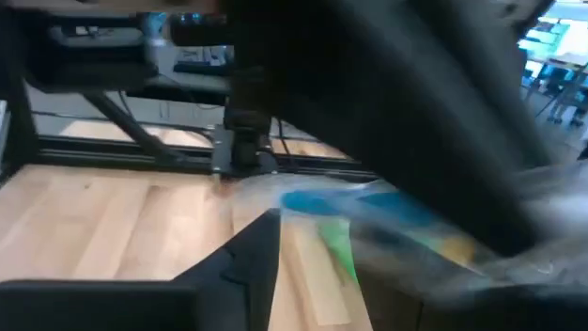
What is the depth value of pixel 340,94?
Somewhere near 6.9 cm.
Looking at this photo, what's the depth of pixel 191,138?
Maybe 66.3 cm.
For this image, determine the depth of pixel 448,14.
Around 6.5 cm.
Pixel 41,272 closer than pixel 184,142?
Yes
ok so pixel 186,264 and pixel 151,145, which one is further away from the camera in this shot
Pixel 151,145 is deeper.
Any idea how far pixel 184,142 is from pixel 340,94?
They're about 61.8 cm apart.
